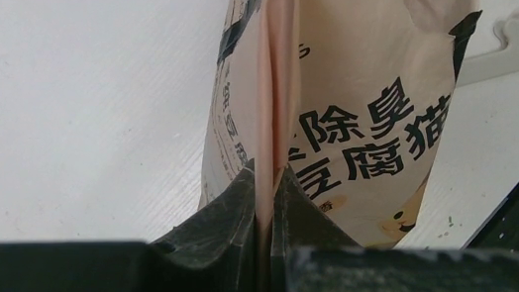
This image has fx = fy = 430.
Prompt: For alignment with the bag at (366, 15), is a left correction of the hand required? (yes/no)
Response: no

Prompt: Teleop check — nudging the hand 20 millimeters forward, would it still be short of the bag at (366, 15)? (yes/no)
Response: yes

